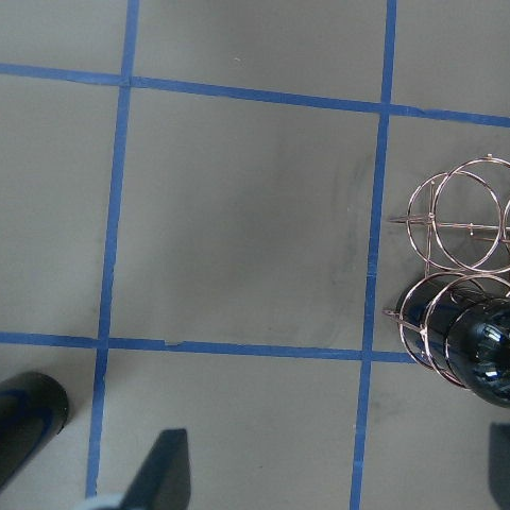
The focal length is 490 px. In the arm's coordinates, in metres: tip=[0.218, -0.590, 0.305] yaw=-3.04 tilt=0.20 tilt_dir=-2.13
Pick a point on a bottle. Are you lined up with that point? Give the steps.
Bottle: at (498, 342)
Where the gripper would land: (274, 337)
Error right in the image ≈ 0.130 m
Error up in the image ≈ 0.010 m
Image right, in the arm's axes = (cos(yaw), sin(yaw)) = (cos(-3.04), sin(-3.04)) = (-0.995, -0.101)
Image up, in the arm's axes = (-sin(yaw), cos(yaw)) = (0.101, -0.995)
Move = error right · image right + error up · image up = 0.130 · (-0.995, -0.101) + 0.010 · (0.101, -0.995) = (-0.128, -0.023) m
Target = tip + move = (0.218, -0.590) + (-0.128, -0.023) = (0.090, -0.613) m
Distance to move = √((-0.128)² + (-0.023)²) = 0.130 m
Lined up (within 0.02 m)? 0.130 ≥ 0.02, so no
